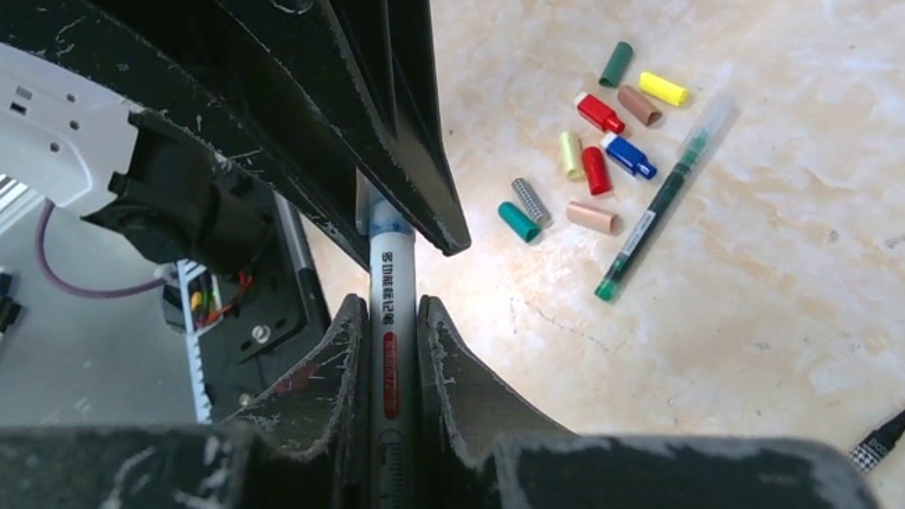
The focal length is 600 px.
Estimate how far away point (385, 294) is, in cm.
13.8
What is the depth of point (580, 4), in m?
0.44
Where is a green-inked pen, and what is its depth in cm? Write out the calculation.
Position in the image: (718, 116)
Edges: (607, 300), (729, 96)
Span in pixels = sqrt((729 - 607)^2 + (300 - 96)^2) = 238 px
True span ≈ 14.5 cm
Distance from the camera = focal length * true span / span in pixels = 600 * 14.5 / 238 = 36.6 cm
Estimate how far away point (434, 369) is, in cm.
9.7
